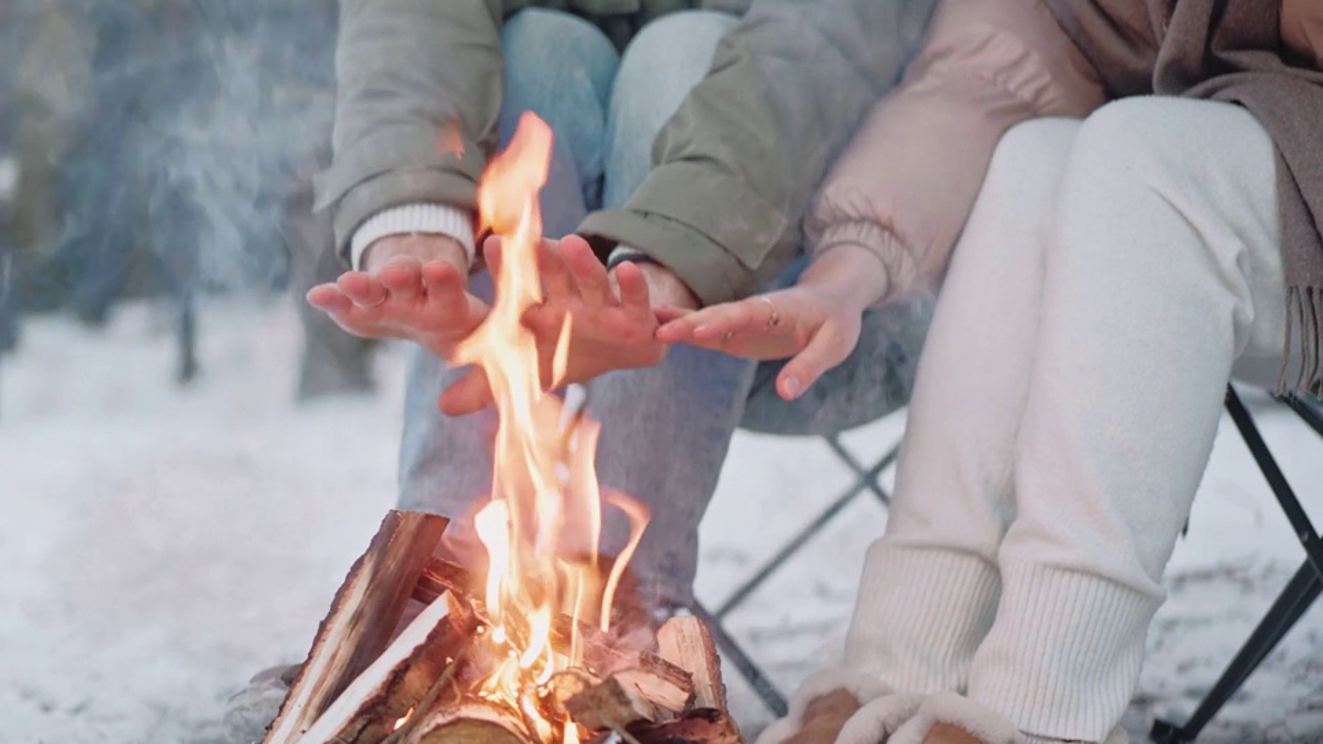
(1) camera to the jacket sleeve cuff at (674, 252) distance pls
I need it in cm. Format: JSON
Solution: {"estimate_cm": 139.9}
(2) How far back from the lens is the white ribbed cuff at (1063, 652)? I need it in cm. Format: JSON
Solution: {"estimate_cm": 122.0}
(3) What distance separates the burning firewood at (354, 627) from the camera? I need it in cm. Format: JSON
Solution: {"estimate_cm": 121.8}
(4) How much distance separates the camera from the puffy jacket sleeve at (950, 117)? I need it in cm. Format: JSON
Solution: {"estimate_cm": 145.8}
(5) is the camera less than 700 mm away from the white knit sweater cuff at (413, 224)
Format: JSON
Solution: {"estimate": false}
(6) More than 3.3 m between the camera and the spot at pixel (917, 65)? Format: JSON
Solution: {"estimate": false}
